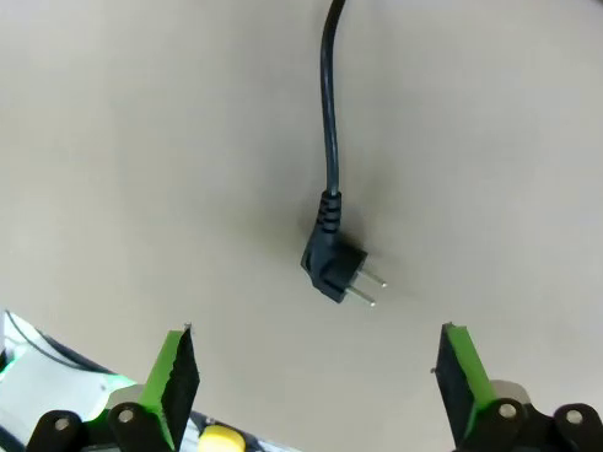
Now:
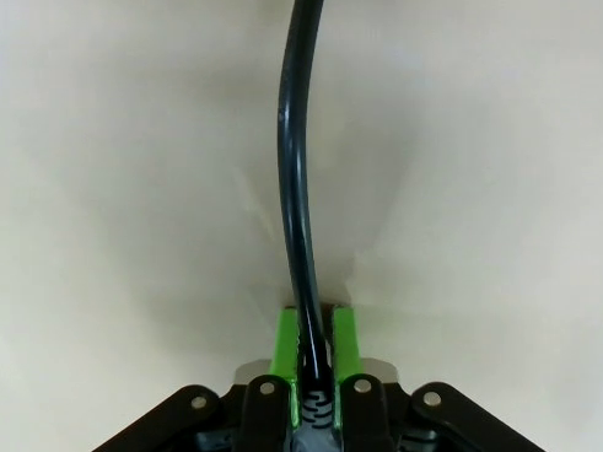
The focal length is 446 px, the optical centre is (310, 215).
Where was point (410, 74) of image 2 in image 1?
[397, 60]
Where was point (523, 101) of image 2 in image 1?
[457, 81]
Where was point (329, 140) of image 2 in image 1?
[352, 87]
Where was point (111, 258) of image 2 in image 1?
[220, 136]
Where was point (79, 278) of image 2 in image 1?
[196, 147]
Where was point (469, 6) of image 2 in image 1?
[431, 29]
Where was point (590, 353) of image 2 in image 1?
[507, 261]
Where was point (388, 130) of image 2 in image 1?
[382, 86]
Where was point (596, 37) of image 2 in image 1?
[504, 51]
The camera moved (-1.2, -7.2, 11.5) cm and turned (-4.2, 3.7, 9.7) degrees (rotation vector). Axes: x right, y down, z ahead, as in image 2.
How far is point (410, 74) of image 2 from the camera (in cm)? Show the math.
Match in image 1: (397, 60)
Lens distortion: too large to triangulate
Depth by eye ≈ 12.1 cm
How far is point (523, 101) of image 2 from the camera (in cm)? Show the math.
Match in image 1: (457, 81)
Lens distortion: too large to triangulate
Depth by eye ≈ 12.3 cm
